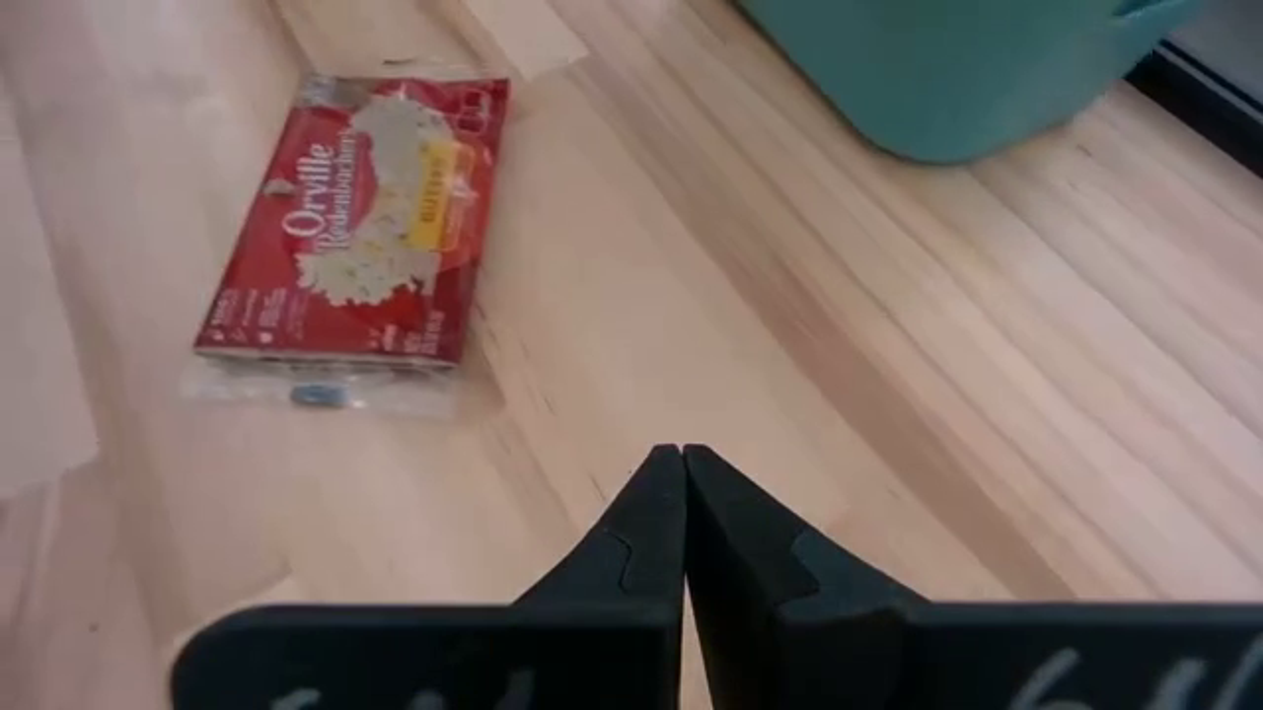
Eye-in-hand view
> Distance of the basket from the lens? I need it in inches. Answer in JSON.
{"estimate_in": 10.5}
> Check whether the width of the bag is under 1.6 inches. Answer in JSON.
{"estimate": false}
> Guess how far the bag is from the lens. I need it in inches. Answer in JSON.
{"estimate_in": 10.9}
